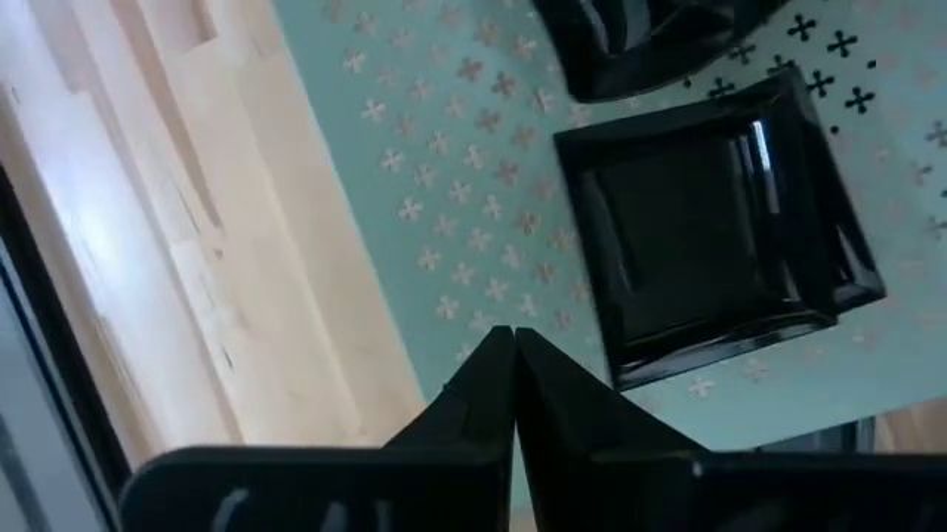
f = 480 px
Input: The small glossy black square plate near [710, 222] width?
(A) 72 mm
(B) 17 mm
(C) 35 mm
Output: A
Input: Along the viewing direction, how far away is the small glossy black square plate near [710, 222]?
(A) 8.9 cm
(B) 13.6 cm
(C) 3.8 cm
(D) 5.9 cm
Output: B
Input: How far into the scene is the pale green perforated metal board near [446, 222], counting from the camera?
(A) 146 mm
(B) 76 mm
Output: A
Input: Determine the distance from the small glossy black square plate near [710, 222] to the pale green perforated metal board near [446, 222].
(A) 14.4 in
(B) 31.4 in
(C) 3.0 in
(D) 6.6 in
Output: C
